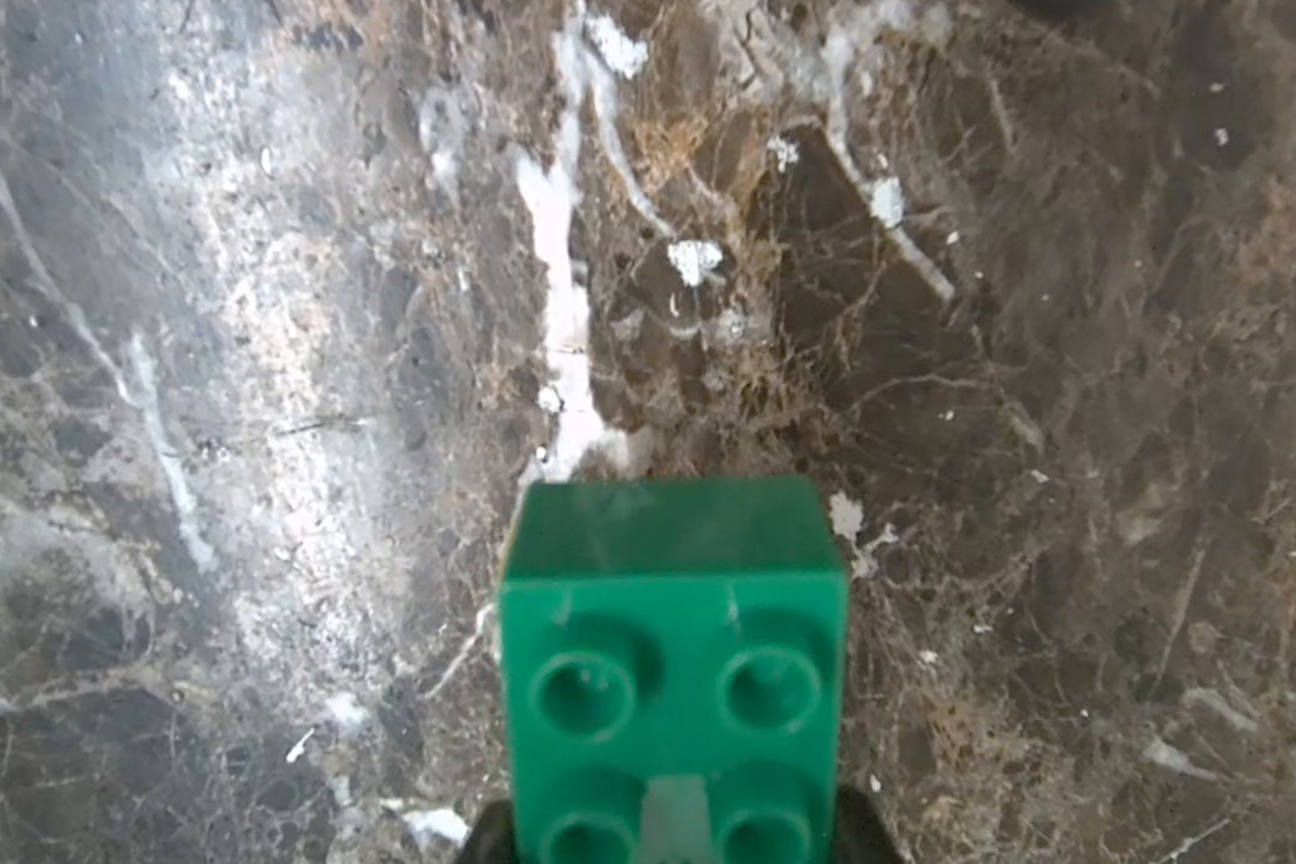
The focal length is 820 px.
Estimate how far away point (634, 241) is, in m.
0.160
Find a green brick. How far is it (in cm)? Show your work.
Pixel: (673, 588)
Opposite edges: (513, 793), (833, 793)
Size in pixels = 833 - 513 = 320 px
Real size ≈ 3.1 cm
Distance = focal length · real size / size in pixels = 820 · 3.1 / 320 = 7.9 cm
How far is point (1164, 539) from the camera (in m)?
0.191
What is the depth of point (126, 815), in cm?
18.3
